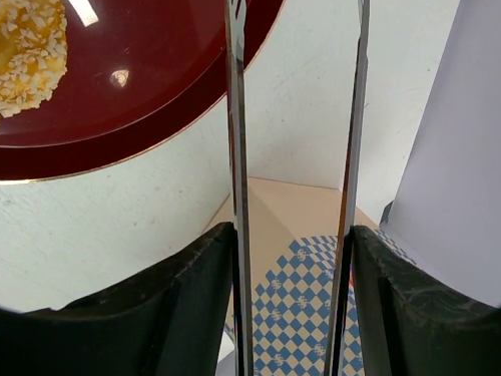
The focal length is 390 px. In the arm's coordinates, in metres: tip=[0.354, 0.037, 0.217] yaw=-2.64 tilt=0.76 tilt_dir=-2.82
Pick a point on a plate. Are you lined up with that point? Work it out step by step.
Plate: pixel (145, 73)
Where the gripper would land if lowered straight down: (71, 9)
Gap right in the image ~ 0.024 m
Gap up in the image ~ -0.062 m
Image right, in the arm's axes = (cos(yaw), sin(yaw)) = (cos(-2.64), sin(-2.64)) = (-0.877, -0.481)
Image up, in the arm's axes = (-sin(yaw), cos(yaw)) = (0.481, -0.877)
Move = gap right * image right + gap up * image up = 0.024 * (-0.877, -0.481) + (-0.062) * (0.481, -0.877) = (-0.051, 0.043) m
Goal = tip + move = (0.354, 0.037) + (-0.051, 0.043) = (0.303, 0.080) m
Length of the move = sqrt((-0.051)**2 + 0.043**2) = 0.067 m
Lined up (within 0.02 m)? 0.067 >= 0.02, so no
